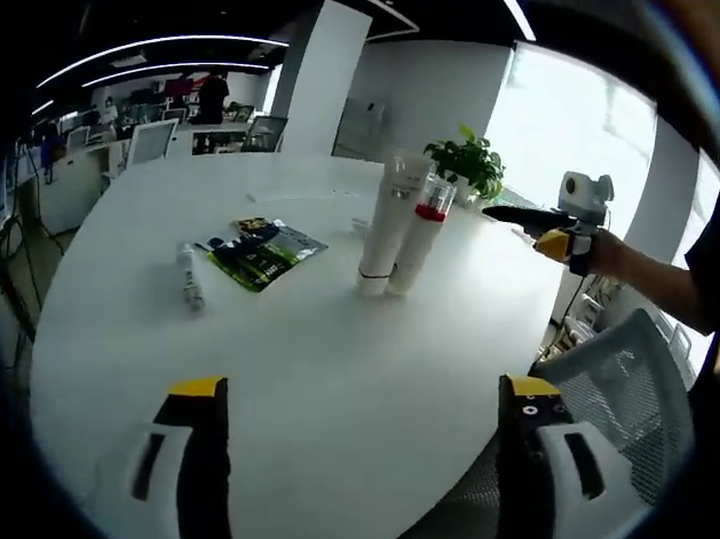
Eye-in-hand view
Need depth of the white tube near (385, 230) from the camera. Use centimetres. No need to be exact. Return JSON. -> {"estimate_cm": 27}
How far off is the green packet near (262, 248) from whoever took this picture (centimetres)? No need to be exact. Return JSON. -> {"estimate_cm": 34}
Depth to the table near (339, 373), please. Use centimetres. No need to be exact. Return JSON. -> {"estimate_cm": 21}
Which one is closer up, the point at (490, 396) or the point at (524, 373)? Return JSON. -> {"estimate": "point at (490, 396)"}
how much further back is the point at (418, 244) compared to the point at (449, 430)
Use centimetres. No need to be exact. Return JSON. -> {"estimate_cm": 11}
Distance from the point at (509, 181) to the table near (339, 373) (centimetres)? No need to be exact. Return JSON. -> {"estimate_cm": 260}
